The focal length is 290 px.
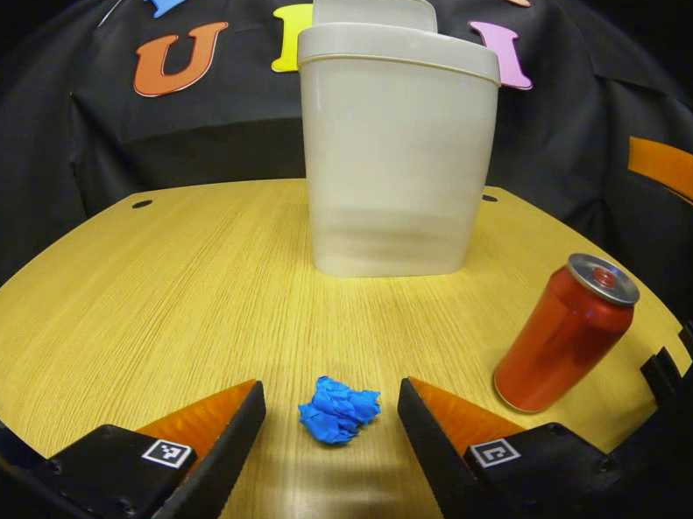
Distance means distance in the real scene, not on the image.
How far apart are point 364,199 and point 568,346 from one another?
0.20 meters

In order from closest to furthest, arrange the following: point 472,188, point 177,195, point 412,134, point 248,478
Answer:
1. point 248,478
2. point 412,134
3. point 472,188
4. point 177,195

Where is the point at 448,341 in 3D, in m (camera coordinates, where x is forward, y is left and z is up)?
(0.205, -0.082, -0.074)

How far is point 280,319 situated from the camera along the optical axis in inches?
8.79

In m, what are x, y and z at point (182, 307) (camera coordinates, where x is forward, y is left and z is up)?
(0.225, 0.152, -0.049)

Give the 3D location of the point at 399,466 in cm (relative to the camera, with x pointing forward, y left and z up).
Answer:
(11.6, -3.2, -13.3)

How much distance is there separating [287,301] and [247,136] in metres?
0.55

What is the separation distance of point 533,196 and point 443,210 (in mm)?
647

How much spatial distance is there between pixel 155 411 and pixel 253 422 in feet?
0.28

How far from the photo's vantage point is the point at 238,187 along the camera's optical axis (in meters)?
0.58

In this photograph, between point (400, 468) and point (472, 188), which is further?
point (472, 188)

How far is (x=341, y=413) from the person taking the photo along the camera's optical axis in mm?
132

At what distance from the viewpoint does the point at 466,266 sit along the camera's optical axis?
12.07 inches

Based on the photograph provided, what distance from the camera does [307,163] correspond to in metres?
0.24

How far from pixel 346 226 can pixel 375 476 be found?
22.5 centimetres

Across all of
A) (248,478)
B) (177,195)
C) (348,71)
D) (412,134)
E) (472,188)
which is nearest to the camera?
(248,478)

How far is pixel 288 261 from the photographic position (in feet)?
1.00

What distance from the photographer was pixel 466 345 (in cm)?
20.2

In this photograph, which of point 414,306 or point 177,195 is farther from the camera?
point 177,195

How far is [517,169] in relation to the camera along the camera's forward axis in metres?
0.64

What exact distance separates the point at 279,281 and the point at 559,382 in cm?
25.7

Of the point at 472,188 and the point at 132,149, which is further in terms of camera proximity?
the point at 132,149

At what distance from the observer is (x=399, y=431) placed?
13.8cm
